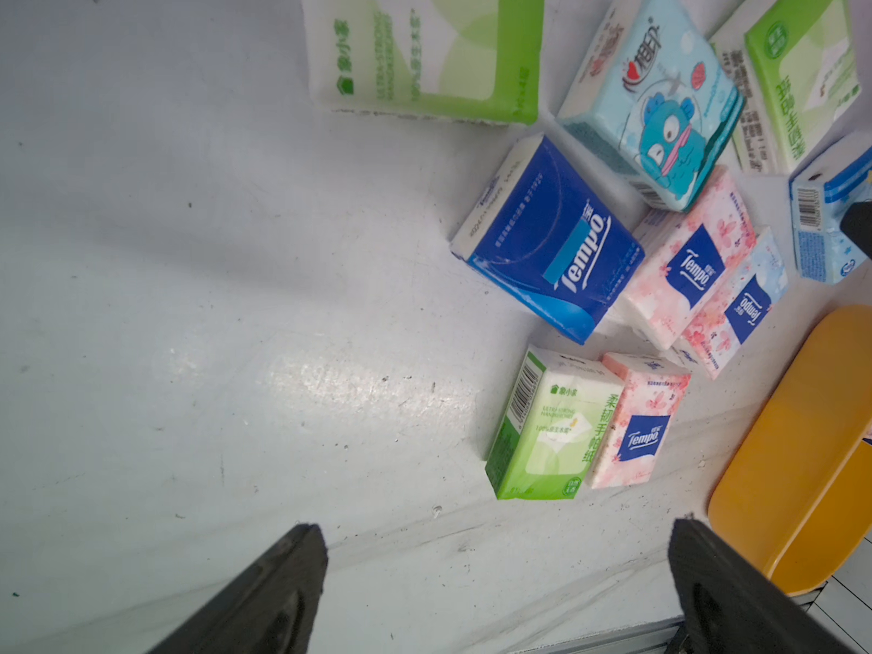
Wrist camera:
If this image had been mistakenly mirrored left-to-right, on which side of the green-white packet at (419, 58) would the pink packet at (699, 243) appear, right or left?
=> left
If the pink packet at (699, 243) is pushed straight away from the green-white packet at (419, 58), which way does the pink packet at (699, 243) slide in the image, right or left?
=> right
